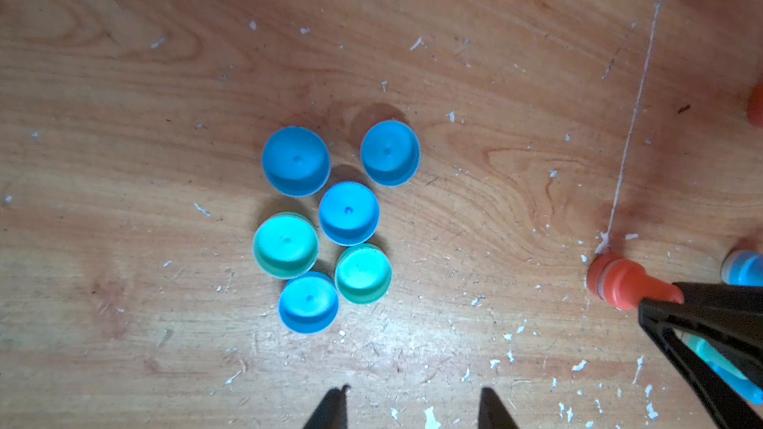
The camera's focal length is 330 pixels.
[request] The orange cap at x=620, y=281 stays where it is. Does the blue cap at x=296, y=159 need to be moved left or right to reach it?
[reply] right
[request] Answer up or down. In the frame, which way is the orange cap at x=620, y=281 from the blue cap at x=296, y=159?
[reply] down
